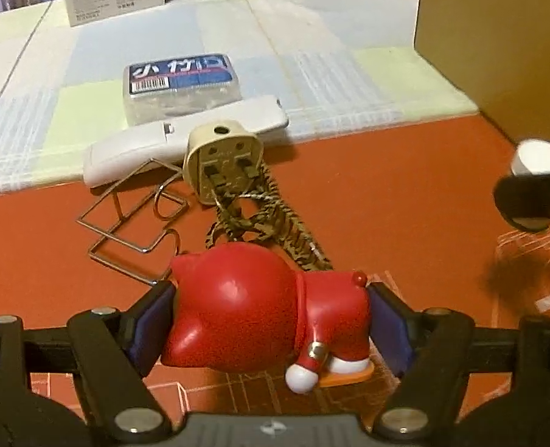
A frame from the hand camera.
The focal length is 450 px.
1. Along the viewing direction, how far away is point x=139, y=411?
Somewhere near 6.5 centimeters.
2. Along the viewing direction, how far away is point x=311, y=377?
Somewhere near 13.3 centimeters.
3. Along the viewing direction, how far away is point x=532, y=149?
Somewhere near 17.6 centimeters.
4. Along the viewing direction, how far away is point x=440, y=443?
Somewhere near 5.9 centimeters.
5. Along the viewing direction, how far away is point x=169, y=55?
Somewhere near 43.2 centimeters.
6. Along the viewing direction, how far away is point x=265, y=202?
Somewhere near 25.6 centimeters.
